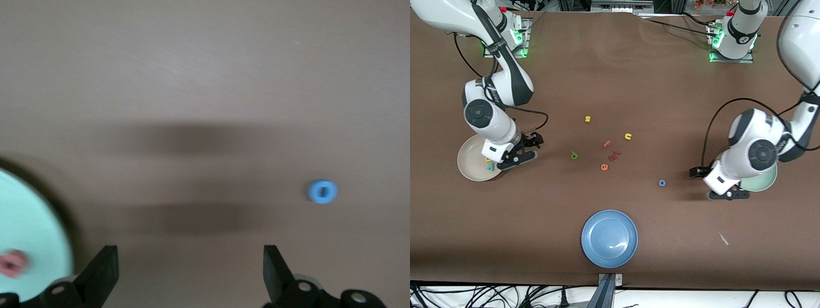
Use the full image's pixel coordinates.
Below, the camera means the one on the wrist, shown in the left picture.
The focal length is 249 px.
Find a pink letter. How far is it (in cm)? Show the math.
Pixel: (11, 263)
Endpoints: (14, 249), (14, 277)
Size in the image = 277 − 249 = 28 px
Actual size ≈ 2.7 cm
Distance from the camera = focal length × actual size ÷ size in the image = 249 × 2.7 ÷ 28 = 24.0 cm
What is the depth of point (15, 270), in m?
0.24
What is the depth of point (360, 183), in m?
0.26
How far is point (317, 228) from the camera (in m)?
0.26
